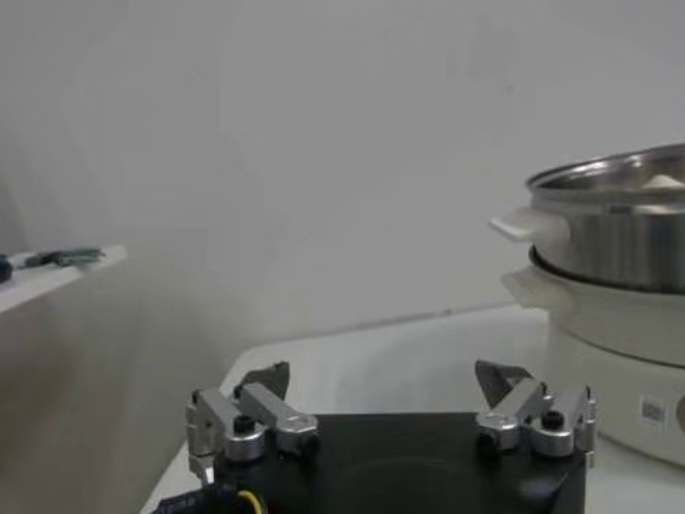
Is the surface at (x=436, y=203) set back farther from the camera than the surface at (x=12, y=402)? True or false?
False.
distance from camera to the surface at (x=411, y=242) (mm)? Roughly is fine.
724 mm.
Measure how far the surface at (x=241, y=121) and the surface at (x=411, y=242) are from each other. Measure in mm. Roughly is fine.
316 mm.
the depth at the surface at (x=241, y=121) (mm)? Roughly is fine.
701 mm.
